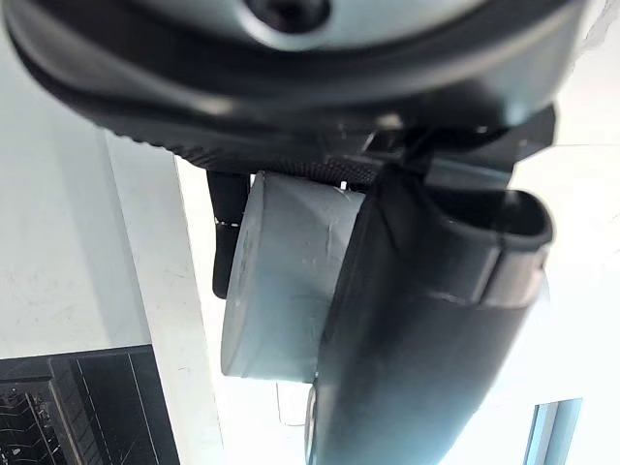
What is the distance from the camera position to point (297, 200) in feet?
0.29

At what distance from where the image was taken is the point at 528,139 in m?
0.06

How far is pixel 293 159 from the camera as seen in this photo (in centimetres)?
6.5

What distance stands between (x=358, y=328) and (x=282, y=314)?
3.0cm

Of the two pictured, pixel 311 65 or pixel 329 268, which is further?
pixel 329 268

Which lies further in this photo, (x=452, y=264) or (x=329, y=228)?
(x=329, y=228)

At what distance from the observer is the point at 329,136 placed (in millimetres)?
53

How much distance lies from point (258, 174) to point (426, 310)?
0.225 ft

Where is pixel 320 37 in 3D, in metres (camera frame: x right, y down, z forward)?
(0.000, -0.029, 0.042)

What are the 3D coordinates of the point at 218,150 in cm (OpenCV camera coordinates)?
(-2.2, -2.0, 6.3)

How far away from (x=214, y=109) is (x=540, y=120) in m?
0.07

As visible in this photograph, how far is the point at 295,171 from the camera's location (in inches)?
3.70

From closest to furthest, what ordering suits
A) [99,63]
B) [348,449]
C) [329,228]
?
[99,63]
[348,449]
[329,228]

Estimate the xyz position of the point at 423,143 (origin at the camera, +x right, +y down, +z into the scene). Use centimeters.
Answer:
(1.8, -1.7, 5.2)

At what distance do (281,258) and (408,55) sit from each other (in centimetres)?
5.5

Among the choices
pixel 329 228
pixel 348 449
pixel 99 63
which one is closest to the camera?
pixel 99 63

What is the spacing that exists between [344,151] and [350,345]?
3.9cm

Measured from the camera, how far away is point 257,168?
0.09 m

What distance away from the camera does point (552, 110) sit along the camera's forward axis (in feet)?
0.24

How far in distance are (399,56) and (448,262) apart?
31 millimetres

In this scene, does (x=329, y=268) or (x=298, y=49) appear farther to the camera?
(x=329, y=268)

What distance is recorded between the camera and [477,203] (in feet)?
0.15

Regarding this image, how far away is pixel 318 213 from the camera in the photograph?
0.286 ft
